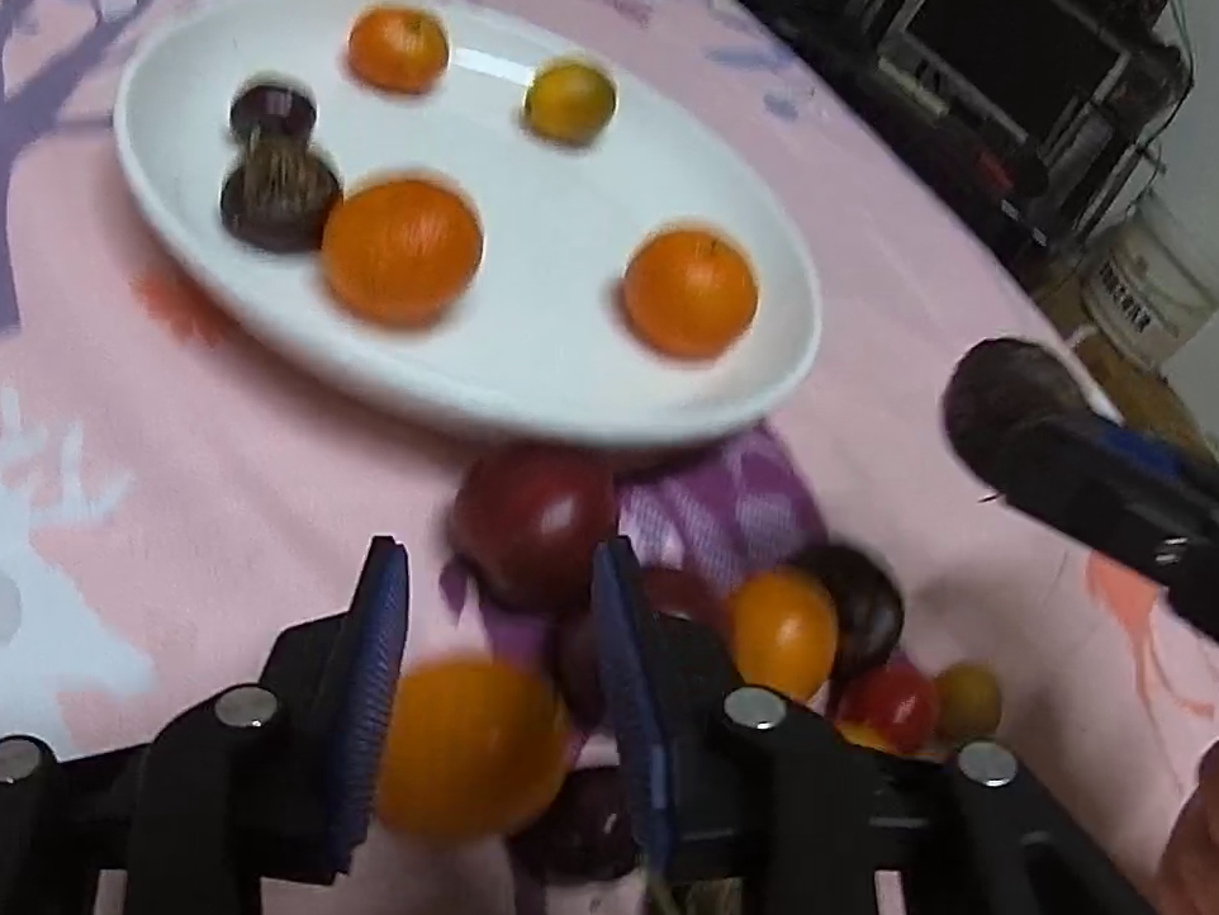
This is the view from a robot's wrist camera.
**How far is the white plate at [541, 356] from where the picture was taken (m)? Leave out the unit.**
0.235

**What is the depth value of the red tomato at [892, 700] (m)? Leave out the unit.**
0.170

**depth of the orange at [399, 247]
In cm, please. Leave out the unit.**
19.8

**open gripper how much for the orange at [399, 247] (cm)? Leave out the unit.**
4.2

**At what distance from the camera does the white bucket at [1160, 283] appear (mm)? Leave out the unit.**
963

